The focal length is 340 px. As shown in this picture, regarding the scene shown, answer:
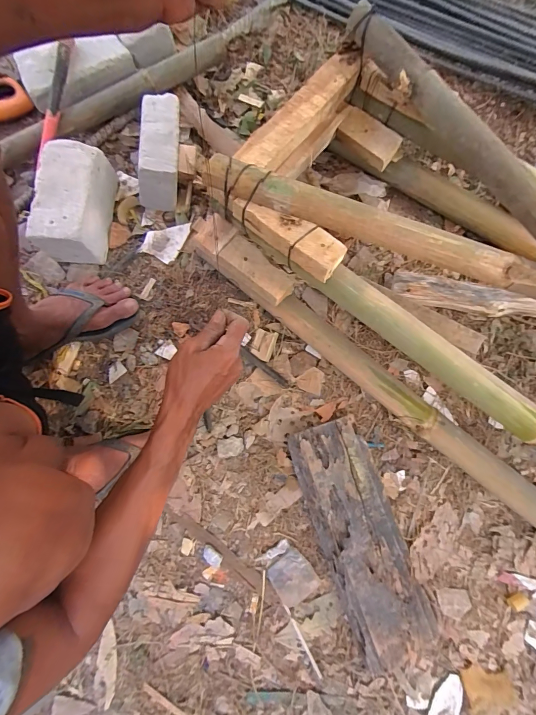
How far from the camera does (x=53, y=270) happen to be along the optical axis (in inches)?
26.88

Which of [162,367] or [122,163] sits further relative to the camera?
[122,163]

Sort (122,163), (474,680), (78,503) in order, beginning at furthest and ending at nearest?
(122,163) > (474,680) > (78,503)

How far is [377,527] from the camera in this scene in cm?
56.7

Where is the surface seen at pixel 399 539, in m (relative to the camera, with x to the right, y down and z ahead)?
(0.222, 0.307, 0.574)

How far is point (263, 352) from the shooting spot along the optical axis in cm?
64.6

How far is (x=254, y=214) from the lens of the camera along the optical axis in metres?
0.517

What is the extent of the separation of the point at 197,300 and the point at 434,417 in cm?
48.8

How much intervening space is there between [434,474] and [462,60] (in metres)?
0.872

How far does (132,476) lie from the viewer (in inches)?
14.82

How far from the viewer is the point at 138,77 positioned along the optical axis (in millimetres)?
677

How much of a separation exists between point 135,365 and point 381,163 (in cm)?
61.8

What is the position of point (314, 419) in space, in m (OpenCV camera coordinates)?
(0.087, 0.116, 0.638)

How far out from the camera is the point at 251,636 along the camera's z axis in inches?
22.87

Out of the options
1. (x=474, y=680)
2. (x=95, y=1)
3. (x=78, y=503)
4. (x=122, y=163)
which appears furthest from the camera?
(x=122, y=163)

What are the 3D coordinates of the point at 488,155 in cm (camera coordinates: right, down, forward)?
(32.6, -29.9, 50.3)

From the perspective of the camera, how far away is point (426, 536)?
61.1 cm

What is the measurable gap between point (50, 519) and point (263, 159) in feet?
1.798

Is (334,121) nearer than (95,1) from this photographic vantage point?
No

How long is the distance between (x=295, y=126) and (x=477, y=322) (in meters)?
0.496

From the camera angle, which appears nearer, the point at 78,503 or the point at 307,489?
the point at 78,503

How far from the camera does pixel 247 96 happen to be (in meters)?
0.754

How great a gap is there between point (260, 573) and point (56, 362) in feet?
1.765
